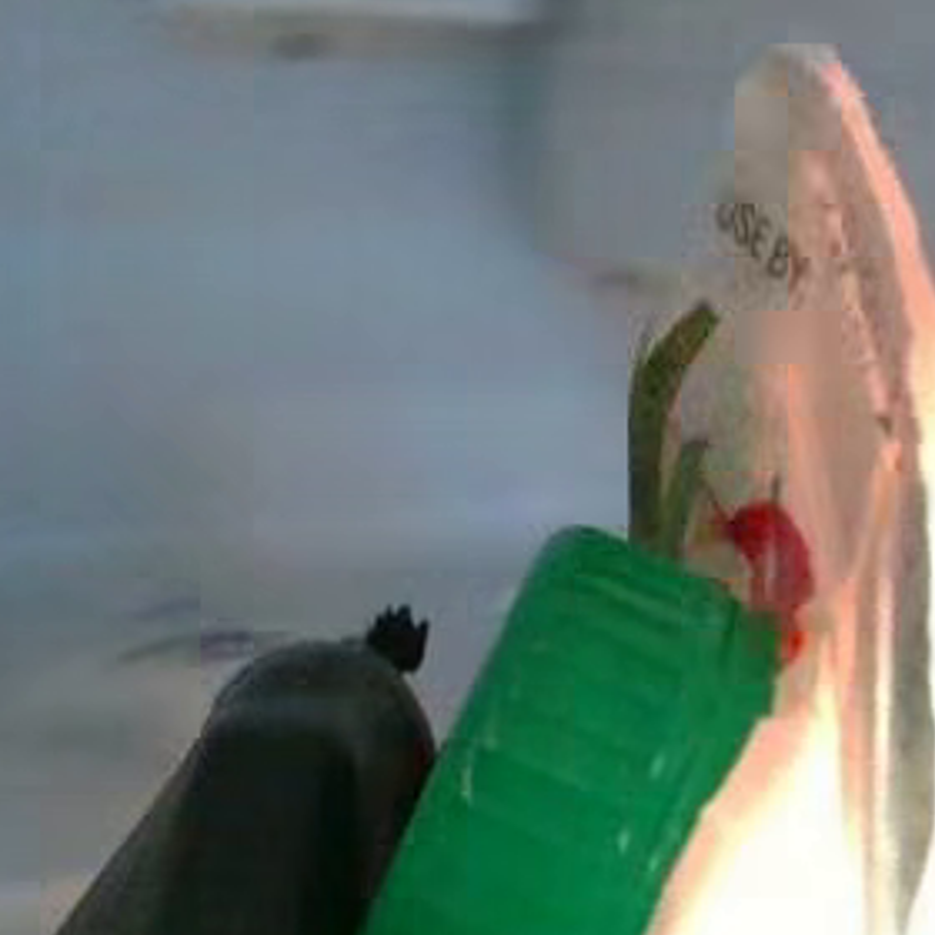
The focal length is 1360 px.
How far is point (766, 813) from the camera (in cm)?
6.3
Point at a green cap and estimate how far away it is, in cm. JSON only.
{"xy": [619, 692], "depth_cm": 6.6}
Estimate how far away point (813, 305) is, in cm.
7.5
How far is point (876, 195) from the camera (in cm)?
7.0
